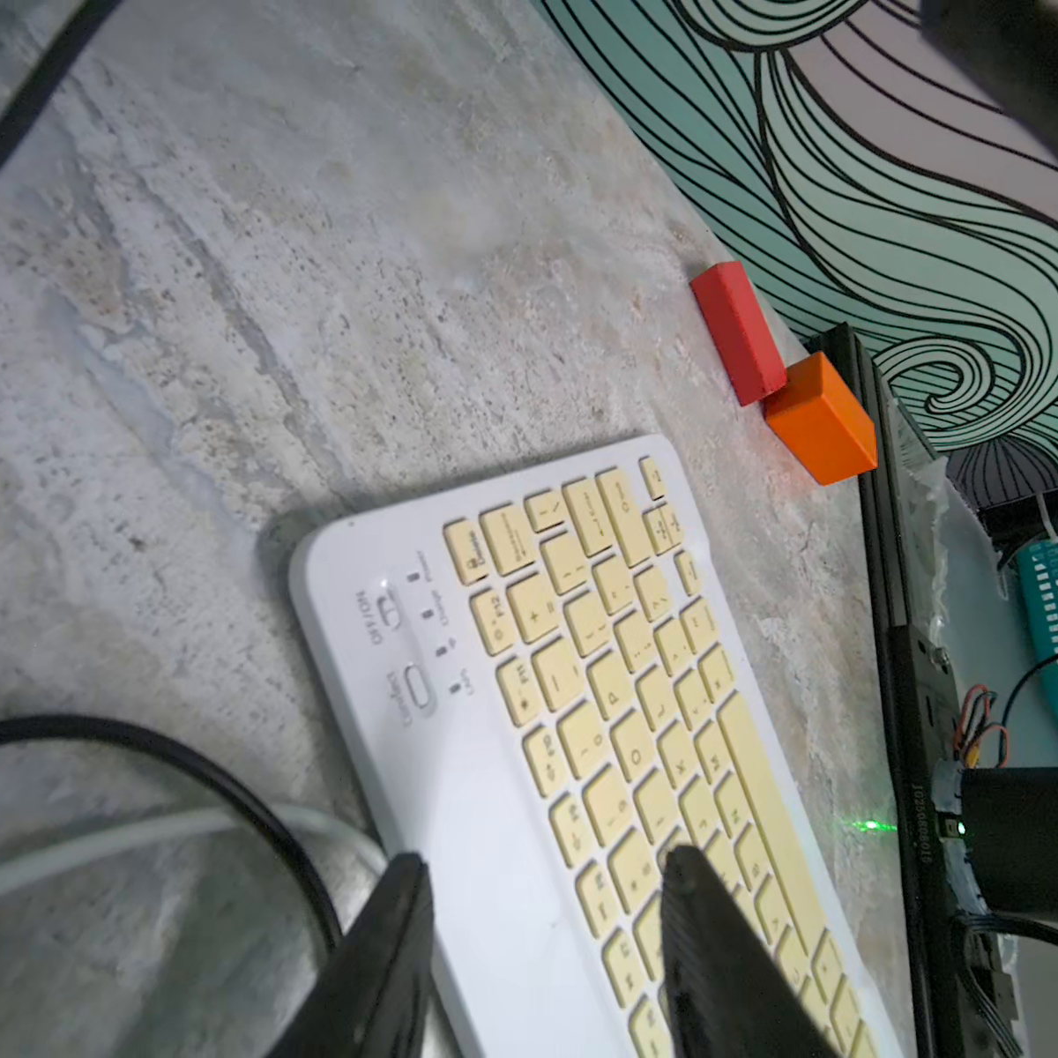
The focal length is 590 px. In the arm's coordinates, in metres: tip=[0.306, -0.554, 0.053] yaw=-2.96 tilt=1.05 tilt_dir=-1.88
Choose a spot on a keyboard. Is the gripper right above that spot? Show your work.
Keyboard: pixel (450, 786)
Going straight down, the gripper lands at: (441, 862)
Offset right in the picture ≈ 0.000 m
Offset up in the picture ≈ 0.013 m
Picture right, in the arm's axes = (cos(yaw), sin(yaw)) = (cos(-2.96), sin(-2.96)) = (-0.984, -0.181)
Picture up, in the arm's axes = (-sin(yaw), cos(yaw)) = (0.181, -0.984)
Move = offset right × picture right + offset up × picture up = 0.000 × (-0.984, -0.181) + 0.013 × (0.181, -0.984) = (0.002, -0.013) m
Target = tip + move = (0.306, -0.554) + (0.002, -0.013) = (0.308, -0.567) m
Length of the move = √(0.002² + (-0.013)²) = 0.013 m
Lined up (within 0.02 m)? 0.013 < 0.02, so yes
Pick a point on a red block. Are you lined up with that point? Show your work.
Red block: pixel (736, 329)
Going straight down, the gripper lands at: (441, 862)
Offset right in the picture ≈ 0.134 m
Offset up in the picture ≈ 0.195 m
Picture right, in the arm's axes = (cos(yaw), sin(yaw)) = (cos(-2.96), sin(-2.96)) = (-0.984, -0.181)
Picture up, in the arm's axes = (-sin(yaw), cos(yaw)) = (0.181, -0.984)
Move = offset right × picture right + offset up × picture up = 0.134 × (-0.984, -0.181) + 0.195 × (0.181, -0.984) = (-0.097, -0.216) m
Target = tip + move = (0.306, -0.554) + (-0.097, -0.216) = (0.209, -0.770) m
Length of the move = √((-0.097)² + (-0.216)²) = 0.237 m
Lined up (within 0.02 m)? 0.237 ≥ 0.02, so no
